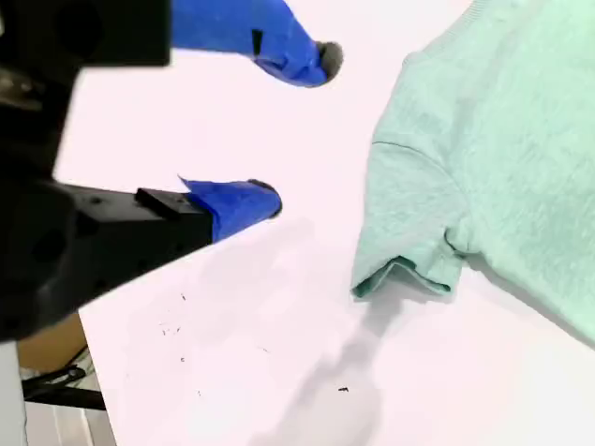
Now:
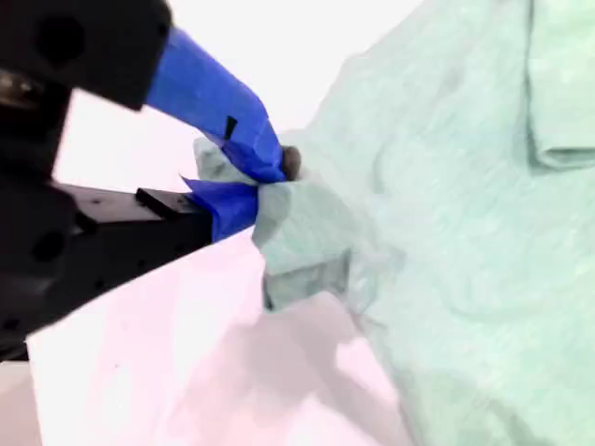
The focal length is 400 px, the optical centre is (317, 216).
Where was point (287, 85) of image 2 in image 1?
[303, 100]
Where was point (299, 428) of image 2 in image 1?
[323, 348]
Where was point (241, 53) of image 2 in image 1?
[267, 87]
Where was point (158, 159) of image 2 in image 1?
[199, 171]
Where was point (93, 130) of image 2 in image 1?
[144, 162]
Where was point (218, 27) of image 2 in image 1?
[250, 74]
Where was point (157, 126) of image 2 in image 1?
[199, 147]
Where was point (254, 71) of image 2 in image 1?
[277, 96]
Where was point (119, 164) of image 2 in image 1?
[165, 181]
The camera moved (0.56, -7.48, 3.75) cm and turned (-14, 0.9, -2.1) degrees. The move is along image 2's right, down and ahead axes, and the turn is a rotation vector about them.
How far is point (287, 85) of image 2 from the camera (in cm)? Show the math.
Same point in image 1: (303, 100)
Lens distortion: too large to triangulate
Estimated depth ≈ 19.9 cm
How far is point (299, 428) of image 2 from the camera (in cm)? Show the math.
Same point in image 1: (323, 348)
Lens distortion: too large to triangulate
Estimated depth ≈ 16.8 cm
